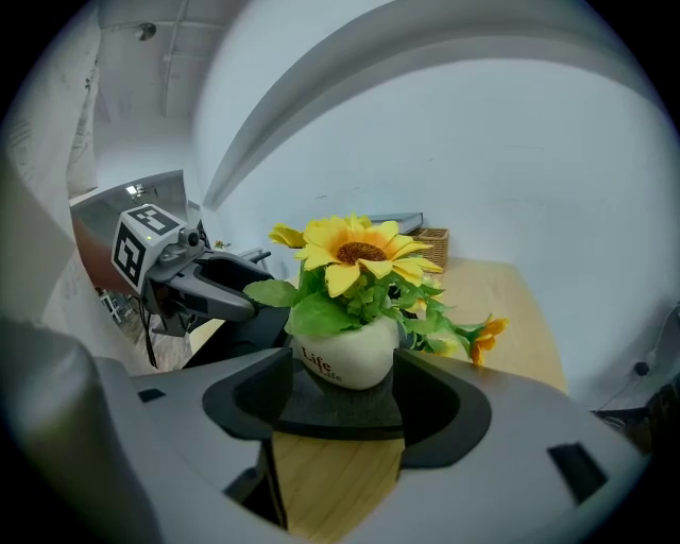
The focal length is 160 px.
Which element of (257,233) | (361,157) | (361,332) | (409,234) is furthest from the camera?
(257,233)

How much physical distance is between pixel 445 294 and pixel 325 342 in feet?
0.89

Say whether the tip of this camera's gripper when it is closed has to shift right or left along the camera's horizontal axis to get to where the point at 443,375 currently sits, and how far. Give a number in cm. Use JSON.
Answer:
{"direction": "right", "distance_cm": 5.2}

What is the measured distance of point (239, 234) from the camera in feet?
4.99

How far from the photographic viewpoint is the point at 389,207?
513mm

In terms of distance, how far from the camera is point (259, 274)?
21.4cm

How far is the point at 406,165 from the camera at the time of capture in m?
0.42

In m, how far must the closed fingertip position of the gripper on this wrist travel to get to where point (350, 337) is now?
0.03

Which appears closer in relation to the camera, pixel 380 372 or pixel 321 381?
pixel 380 372

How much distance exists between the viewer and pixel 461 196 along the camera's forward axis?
36.2cm

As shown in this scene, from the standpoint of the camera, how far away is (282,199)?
2.803 feet

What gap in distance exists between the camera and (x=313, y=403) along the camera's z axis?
0.14 metres

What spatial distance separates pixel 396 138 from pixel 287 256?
89.2 centimetres

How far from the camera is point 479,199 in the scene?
0.33 meters

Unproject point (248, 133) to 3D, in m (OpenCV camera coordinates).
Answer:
(-0.522, -0.776, 0.679)

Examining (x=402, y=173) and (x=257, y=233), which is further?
(x=257, y=233)

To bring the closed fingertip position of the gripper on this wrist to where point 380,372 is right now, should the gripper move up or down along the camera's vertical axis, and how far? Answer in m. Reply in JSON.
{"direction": "down", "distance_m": 0.051}

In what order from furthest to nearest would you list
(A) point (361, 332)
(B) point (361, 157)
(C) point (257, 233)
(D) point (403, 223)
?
(C) point (257, 233), (B) point (361, 157), (D) point (403, 223), (A) point (361, 332)

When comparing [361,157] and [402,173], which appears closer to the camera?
[402,173]

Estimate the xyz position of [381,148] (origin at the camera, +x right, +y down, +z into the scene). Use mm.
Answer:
(136, -392, 440)

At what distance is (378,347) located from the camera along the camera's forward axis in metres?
0.14

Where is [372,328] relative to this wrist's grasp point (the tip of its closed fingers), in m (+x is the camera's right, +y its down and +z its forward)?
(0.035, -0.002, 0.027)

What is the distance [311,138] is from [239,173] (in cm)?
88.9

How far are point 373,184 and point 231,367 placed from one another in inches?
23.28

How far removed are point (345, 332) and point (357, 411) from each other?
0.09m

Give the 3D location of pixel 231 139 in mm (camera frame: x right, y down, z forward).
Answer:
(-657, -785, 703)

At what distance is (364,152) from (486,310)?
566 millimetres
